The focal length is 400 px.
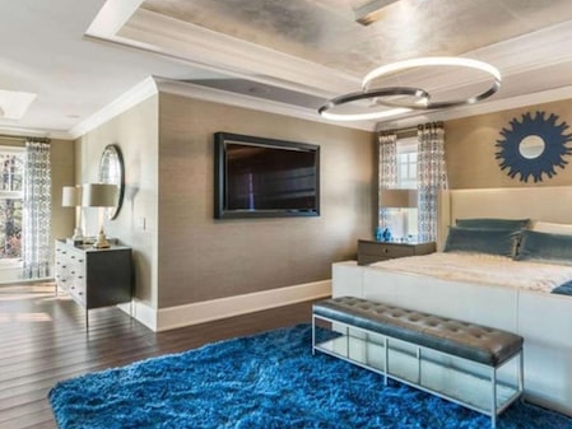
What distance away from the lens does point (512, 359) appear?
8.77 ft

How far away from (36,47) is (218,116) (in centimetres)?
185

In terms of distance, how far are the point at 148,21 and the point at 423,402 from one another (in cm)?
356

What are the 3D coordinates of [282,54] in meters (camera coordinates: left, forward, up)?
(0.04, 4.06, 1.66)

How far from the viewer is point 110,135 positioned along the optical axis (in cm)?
559

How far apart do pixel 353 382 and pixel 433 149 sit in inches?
147

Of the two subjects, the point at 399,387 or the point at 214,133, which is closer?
the point at 399,387

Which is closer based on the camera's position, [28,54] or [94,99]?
[28,54]

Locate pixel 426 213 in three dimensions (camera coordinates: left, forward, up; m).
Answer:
(-1.98, 5.53, 0.02)

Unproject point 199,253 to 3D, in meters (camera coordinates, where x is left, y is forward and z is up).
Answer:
(0.98, 4.54, -0.45)

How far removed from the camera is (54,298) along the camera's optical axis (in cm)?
567

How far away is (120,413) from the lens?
2.49 m

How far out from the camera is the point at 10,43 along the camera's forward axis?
3.36 metres

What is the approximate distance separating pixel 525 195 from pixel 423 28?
243 cm

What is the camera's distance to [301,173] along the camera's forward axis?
5.44m

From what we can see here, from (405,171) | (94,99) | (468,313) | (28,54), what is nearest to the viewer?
(468,313)

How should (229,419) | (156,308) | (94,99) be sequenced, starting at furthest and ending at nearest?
(94,99) > (156,308) > (229,419)

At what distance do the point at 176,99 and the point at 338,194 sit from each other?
2.73 metres

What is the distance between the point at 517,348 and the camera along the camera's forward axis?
96.1 inches

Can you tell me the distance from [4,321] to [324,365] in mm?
3732

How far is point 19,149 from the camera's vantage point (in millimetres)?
6974

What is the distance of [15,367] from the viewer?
3277 millimetres

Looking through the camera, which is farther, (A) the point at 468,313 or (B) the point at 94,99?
(B) the point at 94,99
